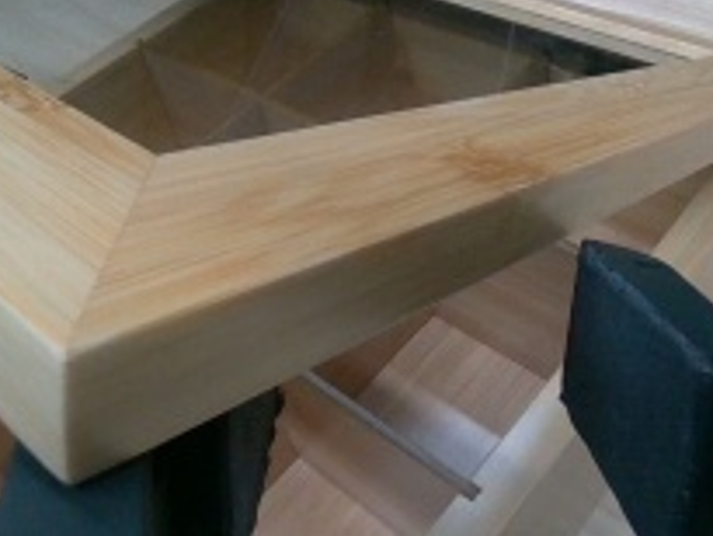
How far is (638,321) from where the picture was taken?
0.082 metres

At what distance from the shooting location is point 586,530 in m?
0.220

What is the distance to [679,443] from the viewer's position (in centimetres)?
7.5

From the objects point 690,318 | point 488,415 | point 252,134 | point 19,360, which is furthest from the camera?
point 252,134

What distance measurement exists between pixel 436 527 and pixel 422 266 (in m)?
0.087

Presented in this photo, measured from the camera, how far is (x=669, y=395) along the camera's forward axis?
7.6 centimetres

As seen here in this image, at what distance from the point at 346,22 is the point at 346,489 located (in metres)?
0.184

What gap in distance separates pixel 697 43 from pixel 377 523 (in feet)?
0.564

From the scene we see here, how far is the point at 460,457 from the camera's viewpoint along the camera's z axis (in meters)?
0.233

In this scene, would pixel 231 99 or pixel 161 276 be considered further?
pixel 231 99

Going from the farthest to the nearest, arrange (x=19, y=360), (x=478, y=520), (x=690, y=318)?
(x=478, y=520) > (x=690, y=318) > (x=19, y=360)

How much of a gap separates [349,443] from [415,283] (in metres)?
0.118

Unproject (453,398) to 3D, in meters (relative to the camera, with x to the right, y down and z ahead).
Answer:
(0.032, 0.042, 0.247)

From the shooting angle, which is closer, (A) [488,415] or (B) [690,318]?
(B) [690,318]

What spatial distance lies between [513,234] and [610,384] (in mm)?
22

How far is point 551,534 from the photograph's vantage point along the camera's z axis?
0.191 meters

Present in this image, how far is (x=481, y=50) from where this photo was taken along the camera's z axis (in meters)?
0.273

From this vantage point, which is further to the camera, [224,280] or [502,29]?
[502,29]

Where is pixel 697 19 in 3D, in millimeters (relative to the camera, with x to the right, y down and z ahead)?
(169, -124, 375)

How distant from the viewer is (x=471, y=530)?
0.151 m

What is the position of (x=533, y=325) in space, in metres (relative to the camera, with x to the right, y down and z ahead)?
(0.054, 0.018, 0.232)

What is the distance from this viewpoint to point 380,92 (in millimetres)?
299
